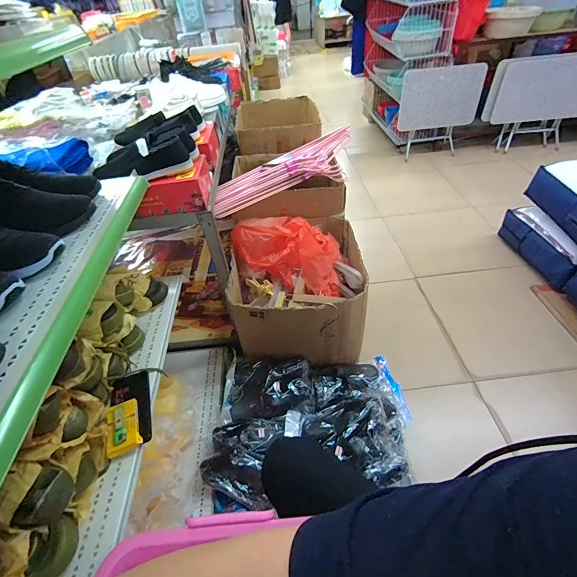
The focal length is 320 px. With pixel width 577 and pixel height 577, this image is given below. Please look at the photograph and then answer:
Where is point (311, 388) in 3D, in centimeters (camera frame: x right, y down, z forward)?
(7.4, 31.9, 102.4)

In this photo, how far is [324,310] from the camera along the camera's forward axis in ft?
3.061

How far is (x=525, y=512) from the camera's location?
0.173 meters

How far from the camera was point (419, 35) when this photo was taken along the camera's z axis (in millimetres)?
2177

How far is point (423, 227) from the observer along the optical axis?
6.593 ft

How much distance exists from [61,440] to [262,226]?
777 mm

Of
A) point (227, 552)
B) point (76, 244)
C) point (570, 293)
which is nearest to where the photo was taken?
point (227, 552)

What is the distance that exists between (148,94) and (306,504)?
143.4 centimetres

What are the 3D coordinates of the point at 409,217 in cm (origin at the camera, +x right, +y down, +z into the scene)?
(76.0, -44.4, 202.0)

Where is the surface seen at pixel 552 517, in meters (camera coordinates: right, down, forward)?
(0.136, 0.118, 0.166)

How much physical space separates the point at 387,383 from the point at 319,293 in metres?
0.389

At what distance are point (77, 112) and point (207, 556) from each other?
1.132 meters

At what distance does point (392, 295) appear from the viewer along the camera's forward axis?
152.3cm

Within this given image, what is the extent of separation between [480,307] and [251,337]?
1217 millimetres

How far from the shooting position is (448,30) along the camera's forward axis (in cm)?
212.7

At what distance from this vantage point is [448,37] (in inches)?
84.43

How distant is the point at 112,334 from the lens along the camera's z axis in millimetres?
733

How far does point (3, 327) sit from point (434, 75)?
107.35 inches

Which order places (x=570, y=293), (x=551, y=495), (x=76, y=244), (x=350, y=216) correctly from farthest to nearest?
(x=350, y=216)
(x=570, y=293)
(x=76, y=244)
(x=551, y=495)

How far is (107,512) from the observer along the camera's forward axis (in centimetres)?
54.7

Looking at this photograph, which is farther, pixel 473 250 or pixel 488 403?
pixel 473 250

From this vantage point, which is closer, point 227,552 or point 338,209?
point 227,552

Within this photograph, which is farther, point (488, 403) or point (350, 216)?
point (350, 216)
